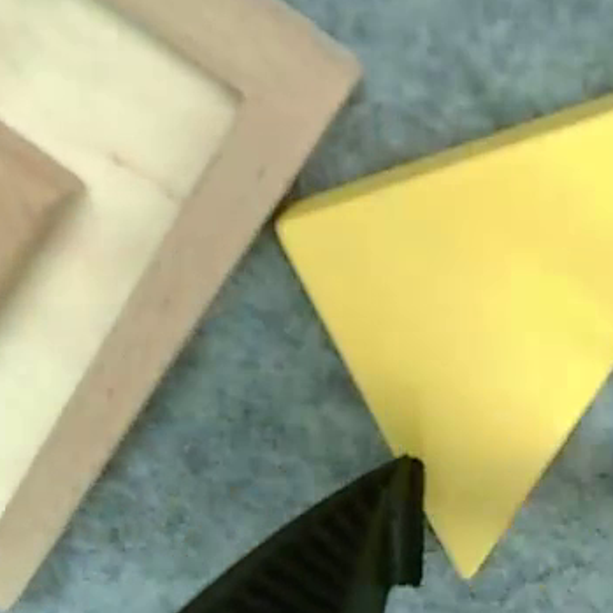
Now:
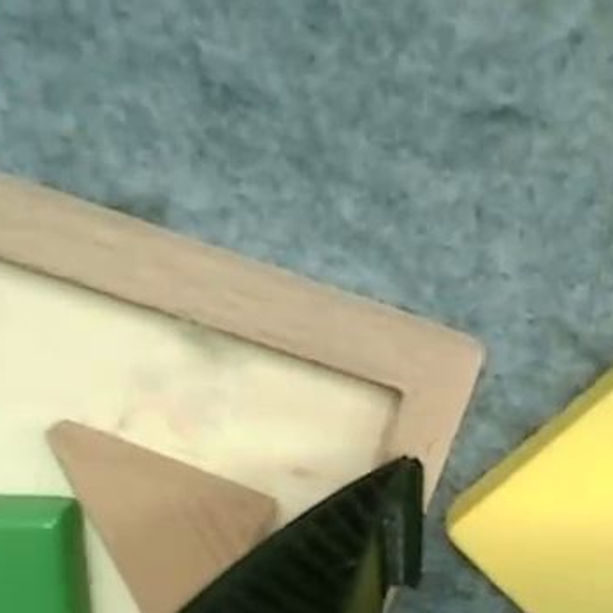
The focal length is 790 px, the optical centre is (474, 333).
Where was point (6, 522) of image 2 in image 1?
out of view
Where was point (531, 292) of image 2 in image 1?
[440, 12]
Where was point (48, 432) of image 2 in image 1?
out of view
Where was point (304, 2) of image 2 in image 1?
out of view
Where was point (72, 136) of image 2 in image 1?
out of view
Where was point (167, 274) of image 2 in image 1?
out of view
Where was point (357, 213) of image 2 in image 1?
out of view
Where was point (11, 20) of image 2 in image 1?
out of view
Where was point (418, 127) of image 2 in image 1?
out of view
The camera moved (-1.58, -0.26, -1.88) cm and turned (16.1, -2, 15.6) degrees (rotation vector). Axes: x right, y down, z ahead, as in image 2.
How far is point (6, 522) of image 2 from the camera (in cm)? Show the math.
Match in image 1: out of view, so can't triangulate
Depth by eye ≈ 12.0 cm
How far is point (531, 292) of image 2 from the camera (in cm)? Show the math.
Match in image 1: (440, 12)
Lens distortion: small
With the camera's turn undone = (440, 12) rotated by (-16.1, 2, -15.6) degrees = (418, 263)
Disparity in x = 418 − 531 = -113 px
Pixels from centre = 418 − 474 = -56 px
Depth = (focal length × move right − pixels from centre × move ahead) / disparity = (790 × (-1.58) − (-56) × (-1.88)) / (-113) = (-1248.2 − 105.28) / (-113) = -1353.48 / (-113) = 12.0 cm
